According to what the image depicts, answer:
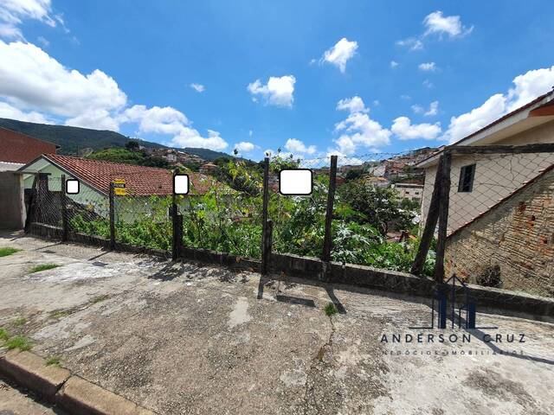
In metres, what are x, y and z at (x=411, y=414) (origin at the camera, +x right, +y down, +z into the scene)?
(0.80, 1.24, 1.41)

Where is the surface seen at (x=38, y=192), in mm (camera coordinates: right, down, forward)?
(-6601, -419, 6559)

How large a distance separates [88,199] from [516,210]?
15.6 metres

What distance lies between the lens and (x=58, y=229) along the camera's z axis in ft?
19.1

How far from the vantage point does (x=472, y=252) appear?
16.4ft

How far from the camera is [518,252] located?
3.71 meters

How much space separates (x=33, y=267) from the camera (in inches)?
152

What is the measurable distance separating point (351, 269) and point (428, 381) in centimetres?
154

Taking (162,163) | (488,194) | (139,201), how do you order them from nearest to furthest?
(139,201)
(488,194)
(162,163)

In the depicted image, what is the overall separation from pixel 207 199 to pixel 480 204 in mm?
7905

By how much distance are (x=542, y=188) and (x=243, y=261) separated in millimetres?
4543

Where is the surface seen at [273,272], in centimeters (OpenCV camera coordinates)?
(-5, 98, 355)

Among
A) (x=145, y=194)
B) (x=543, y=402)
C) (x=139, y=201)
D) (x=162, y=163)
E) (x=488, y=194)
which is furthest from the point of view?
(x=162, y=163)

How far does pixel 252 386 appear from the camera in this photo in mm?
1615

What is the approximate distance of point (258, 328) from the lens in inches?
88.8

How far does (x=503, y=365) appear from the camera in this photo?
70.2 inches

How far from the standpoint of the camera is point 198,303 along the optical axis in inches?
107

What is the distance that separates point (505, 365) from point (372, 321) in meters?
0.97

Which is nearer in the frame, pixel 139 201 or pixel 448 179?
pixel 448 179

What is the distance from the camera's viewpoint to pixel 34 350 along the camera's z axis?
6.44 feet

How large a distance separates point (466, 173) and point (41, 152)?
47.8 meters

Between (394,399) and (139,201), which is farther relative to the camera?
(139,201)
